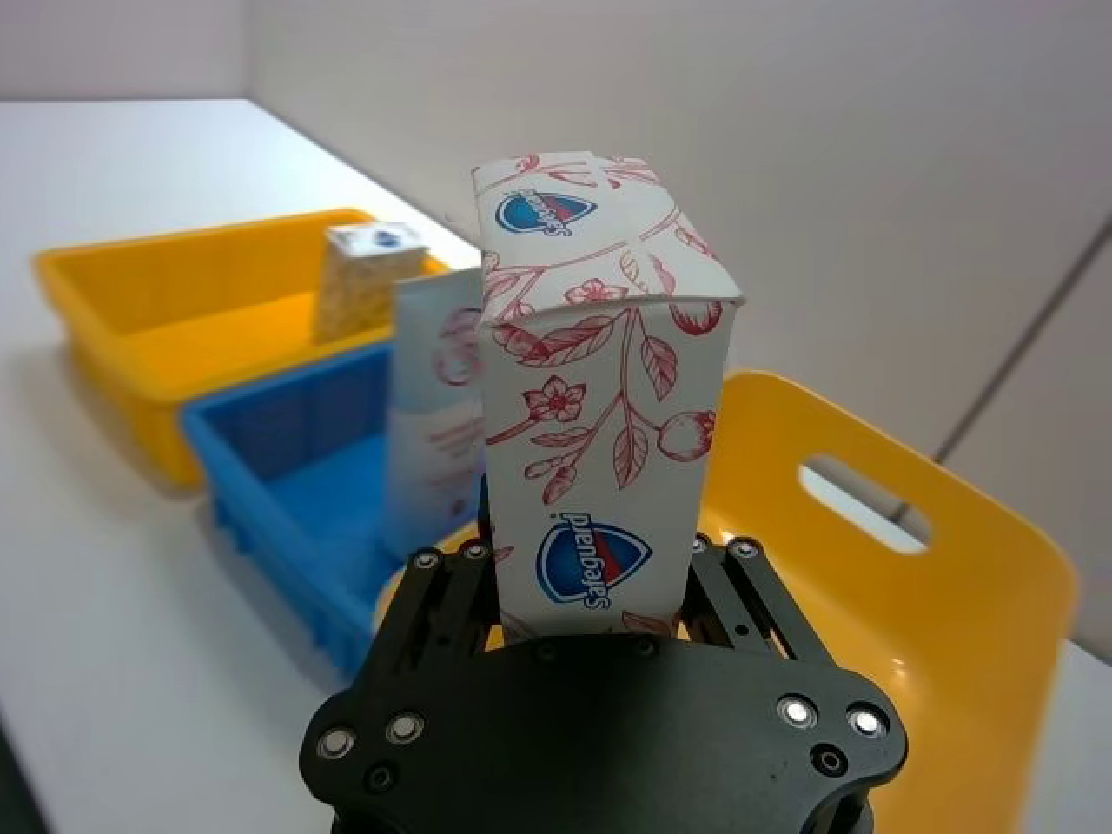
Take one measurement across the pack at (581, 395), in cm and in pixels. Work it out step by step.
Real span ≈ 3.6 cm
Edges: (482, 398), (720, 392)
Span in the image = √((720 − 482)² + (398 − 392)²) = 238 px
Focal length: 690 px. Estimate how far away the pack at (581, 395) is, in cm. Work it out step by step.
Distance from the camera = focal length × real span ÷ span in the image = 690 × 3.6 ÷ 238 = 10.4 cm
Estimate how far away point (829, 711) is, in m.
0.10
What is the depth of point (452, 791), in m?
0.10
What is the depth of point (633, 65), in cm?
50.1
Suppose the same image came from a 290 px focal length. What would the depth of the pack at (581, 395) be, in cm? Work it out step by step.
Distance from the camera = focal length × real span ÷ span in the image = 290 × 3.6 ÷ 238 = 4.4 cm
